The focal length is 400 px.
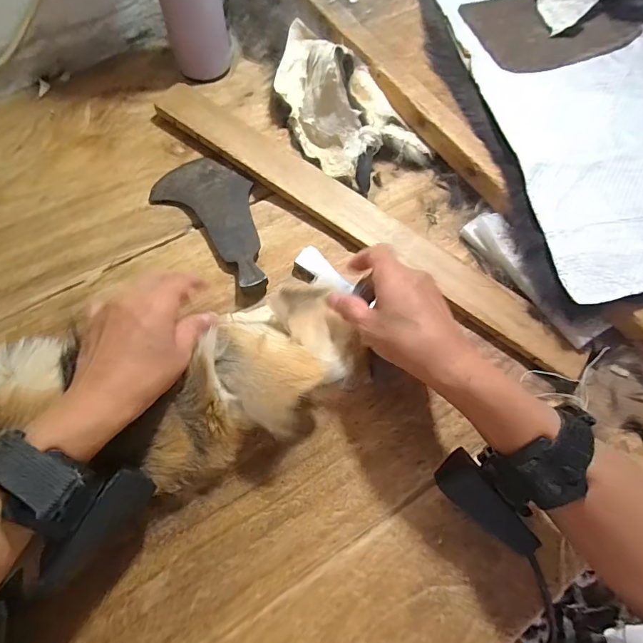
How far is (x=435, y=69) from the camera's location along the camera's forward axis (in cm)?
44.0

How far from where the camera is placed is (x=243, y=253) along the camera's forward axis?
1.222 ft

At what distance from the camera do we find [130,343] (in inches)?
9.74

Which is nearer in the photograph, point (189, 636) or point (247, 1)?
point (189, 636)

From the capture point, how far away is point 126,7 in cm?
45.2

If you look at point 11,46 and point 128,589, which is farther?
point 11,46

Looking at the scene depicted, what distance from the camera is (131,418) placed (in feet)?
0.793

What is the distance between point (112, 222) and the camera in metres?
0.391

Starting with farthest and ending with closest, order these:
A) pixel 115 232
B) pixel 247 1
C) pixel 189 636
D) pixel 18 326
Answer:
pixel 247 1 → pixel 115 232 → pixel 18 326 → pixel 189 636

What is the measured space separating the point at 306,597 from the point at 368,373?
170 millimetres

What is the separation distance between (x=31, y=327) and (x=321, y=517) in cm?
29.7

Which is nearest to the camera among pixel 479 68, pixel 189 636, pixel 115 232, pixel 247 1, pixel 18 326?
pixel 189 636

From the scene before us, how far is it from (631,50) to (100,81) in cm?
61.8

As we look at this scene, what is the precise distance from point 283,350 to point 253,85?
34.0 centimetres

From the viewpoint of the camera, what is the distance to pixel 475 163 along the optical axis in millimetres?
394

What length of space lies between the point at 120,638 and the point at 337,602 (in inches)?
5.85

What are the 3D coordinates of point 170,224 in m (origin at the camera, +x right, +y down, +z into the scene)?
(-0.152, -0.098, 0.396)

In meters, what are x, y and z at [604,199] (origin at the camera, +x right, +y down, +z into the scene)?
(0.260, -0.112, 0.370)

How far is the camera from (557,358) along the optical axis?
0.350m

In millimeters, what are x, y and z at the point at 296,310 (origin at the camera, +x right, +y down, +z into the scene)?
(-21, -9, 337)

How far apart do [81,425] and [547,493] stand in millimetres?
266

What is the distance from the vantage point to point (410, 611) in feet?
0.927

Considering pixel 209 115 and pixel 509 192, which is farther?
pixel 209 115
